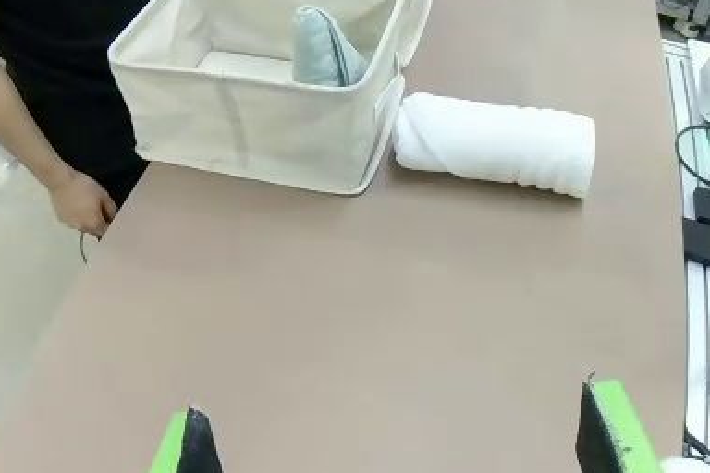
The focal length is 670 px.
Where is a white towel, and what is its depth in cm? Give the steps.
Pixel: (479, 141)
Endpoints: (396, 124), (594, 158)
Size in pixels = sqrt((594 - 396)^2 + (158 - 124)^2) = 201 px
Real size ≈ 20.8 cm
Depth = focal length * real size / size in pixels = 670 * 20.8 / 201 = 69.3 cm
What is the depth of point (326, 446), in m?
0.533
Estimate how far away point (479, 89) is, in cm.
81.3
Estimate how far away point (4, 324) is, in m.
1.642
